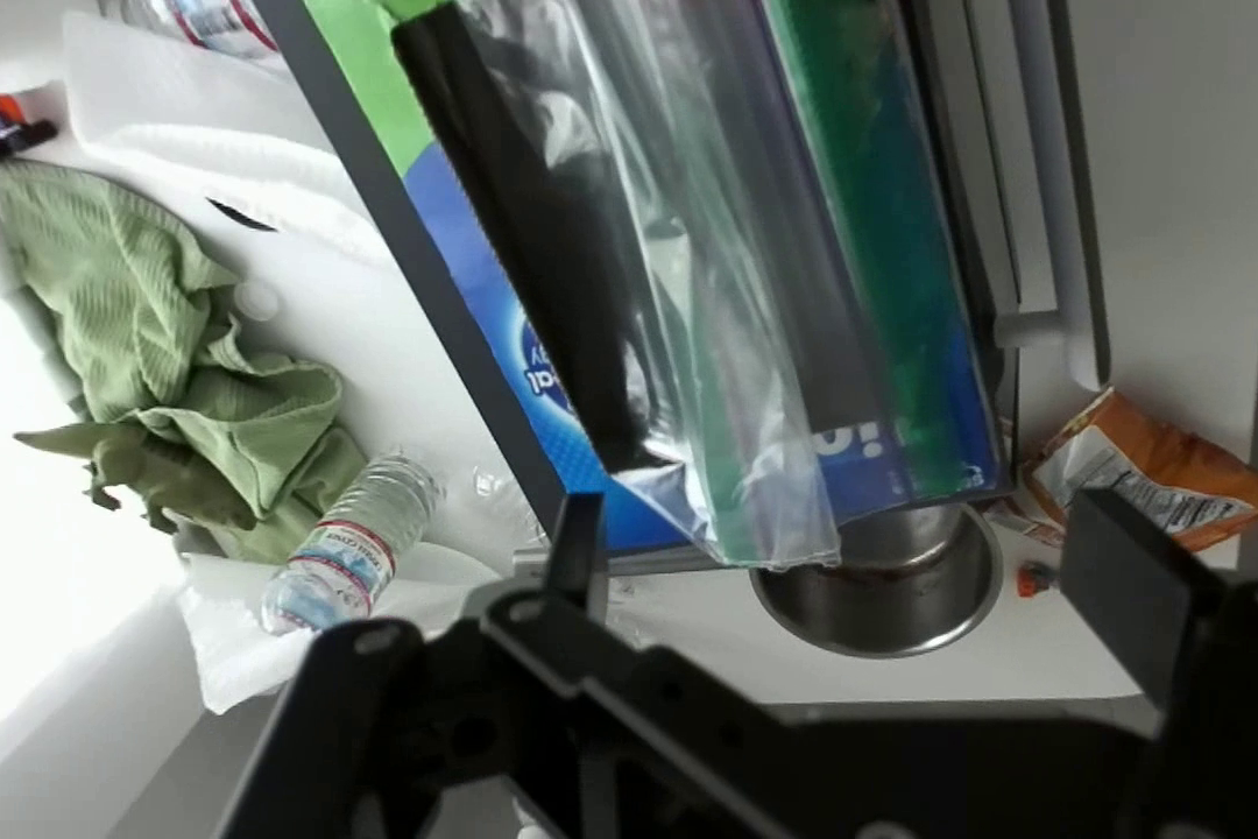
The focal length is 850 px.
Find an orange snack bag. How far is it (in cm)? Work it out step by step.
Location: (1171, 473)
Opposite edges: (1043, 448), (1222, 545)
Size in the image = √((1222 − 1043)² + (545 − 448)²) = 204 px
Physical size ≈ 11.7 cm
Distance = focal length × physical size ÷ size in the image = 850 × 11.7 ÷ 204 = 48.8 cm
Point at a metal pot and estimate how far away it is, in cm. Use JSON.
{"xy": [891, 596], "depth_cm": 57.1}
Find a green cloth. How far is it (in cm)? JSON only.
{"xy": [169, 316], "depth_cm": 56.0}
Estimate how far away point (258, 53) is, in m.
0.45
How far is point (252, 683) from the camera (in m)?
0.44
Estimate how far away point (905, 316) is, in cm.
21.0
